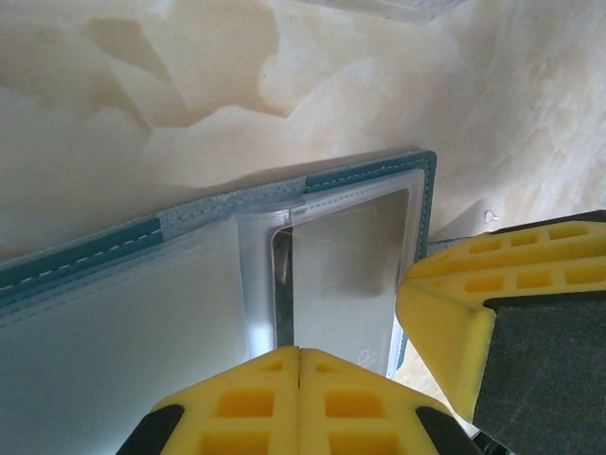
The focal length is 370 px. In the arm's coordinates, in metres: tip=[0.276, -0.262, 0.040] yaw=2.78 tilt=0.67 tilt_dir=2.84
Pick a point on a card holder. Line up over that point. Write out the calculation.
Card holder: pixel (360, 176)
Going straight down, the gripper lands at: (254, 324)
Error right in the picture ≈ 0.039 m
Error up in the picture ≈ 0.037 m
Picture right, in the arm's axes = (cos(yaw), sin(yaw)) = (cos(2.78), sin(2.78)) = (-0.935, 0.354)
Picture up, in the arm's axes = (-sin(yaw), cos(yaw)) = (-0.354, -0.935)
Move = error right × picture right + error up × picture up = 0.039 × (-0.935, 0.354) + 0.037 × (-0.354, -0.935) = (-0.050, -0.021) m
Target = tip + move = (0.276, -0.262) + (-0.050, -0.021) = (0.226, -0.283) m
Length of the move = √((-0.050)² + (-0.021)²) = 0.054 m
Lined up before moving (within 0.02 m)? 0.054 ≥ 0.02, so no
